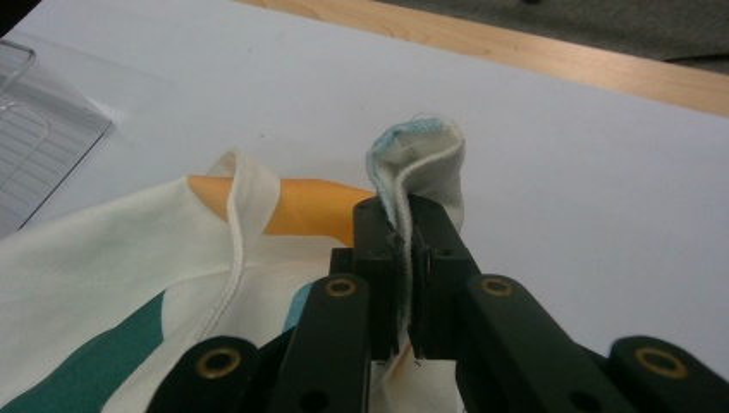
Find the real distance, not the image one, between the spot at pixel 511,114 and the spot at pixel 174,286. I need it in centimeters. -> The distance is about 26 cm.
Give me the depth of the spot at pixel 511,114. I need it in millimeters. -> About 272 mm.
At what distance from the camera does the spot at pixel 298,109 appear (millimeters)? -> That's 302 mm.
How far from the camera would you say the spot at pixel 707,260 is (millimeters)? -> About 213 mm.
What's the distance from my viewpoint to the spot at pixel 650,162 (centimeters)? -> 24 cm, roughly.
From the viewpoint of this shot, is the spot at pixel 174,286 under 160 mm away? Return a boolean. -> false
